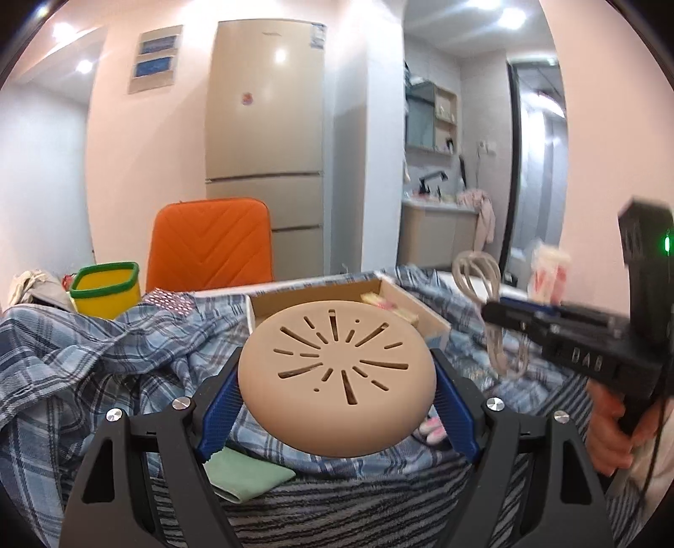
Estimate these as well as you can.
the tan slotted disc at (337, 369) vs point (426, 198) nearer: The tan slotted disc at (337, 369)
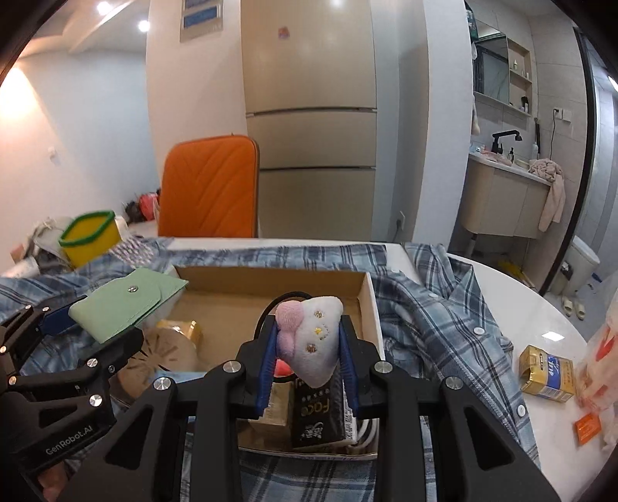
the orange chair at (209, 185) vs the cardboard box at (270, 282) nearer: The cardboard box
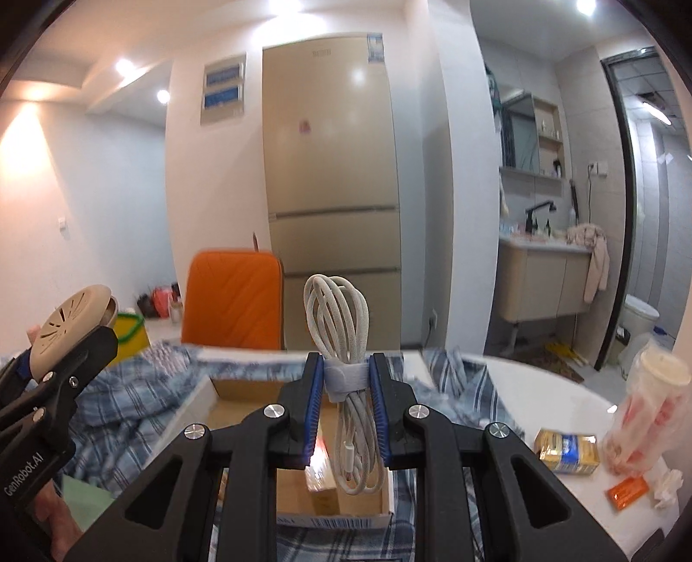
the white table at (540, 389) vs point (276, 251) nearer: The white table at (540, 389)
